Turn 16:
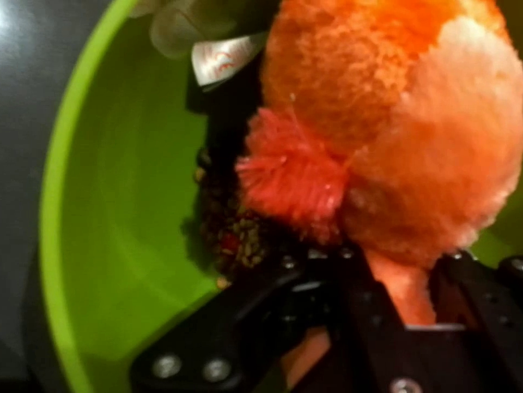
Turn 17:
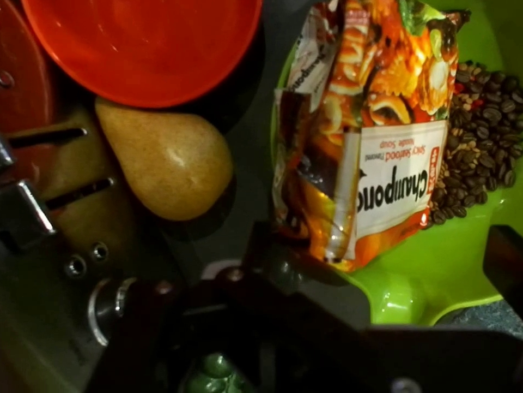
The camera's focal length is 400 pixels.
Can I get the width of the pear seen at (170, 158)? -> 7.4 centimetres.
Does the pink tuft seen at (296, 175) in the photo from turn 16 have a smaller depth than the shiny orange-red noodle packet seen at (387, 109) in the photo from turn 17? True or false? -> True.
